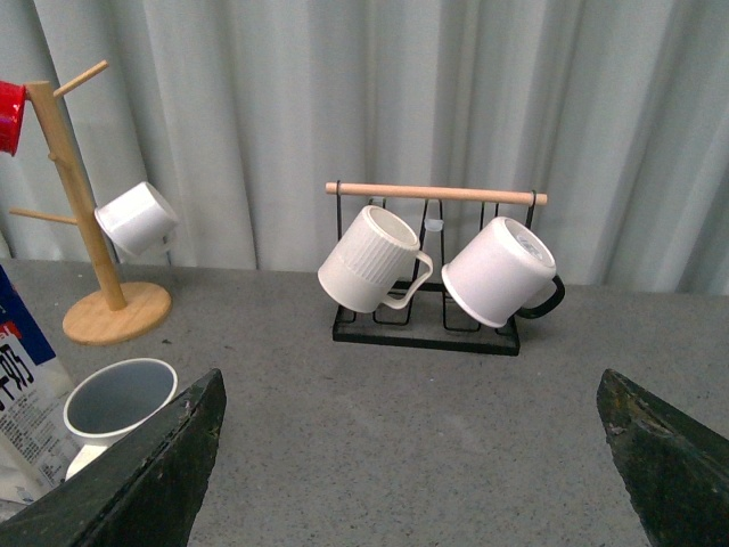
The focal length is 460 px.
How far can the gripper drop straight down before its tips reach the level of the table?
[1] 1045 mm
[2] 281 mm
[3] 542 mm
2
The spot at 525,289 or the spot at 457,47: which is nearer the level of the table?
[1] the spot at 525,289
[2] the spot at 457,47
1
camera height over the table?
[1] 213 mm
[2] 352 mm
2
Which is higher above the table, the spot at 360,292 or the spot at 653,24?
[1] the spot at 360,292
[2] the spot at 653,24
2
